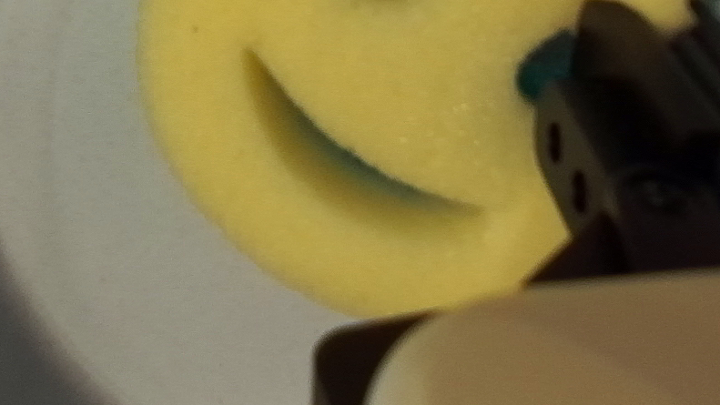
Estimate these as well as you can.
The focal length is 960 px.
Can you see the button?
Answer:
No.
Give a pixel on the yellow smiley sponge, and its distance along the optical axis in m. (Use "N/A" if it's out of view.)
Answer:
(x=370, y=21), 0.155 m
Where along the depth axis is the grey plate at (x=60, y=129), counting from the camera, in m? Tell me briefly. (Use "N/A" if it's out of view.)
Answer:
Somewhere near 0.216 m.
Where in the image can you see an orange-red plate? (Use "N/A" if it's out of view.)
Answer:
N/A
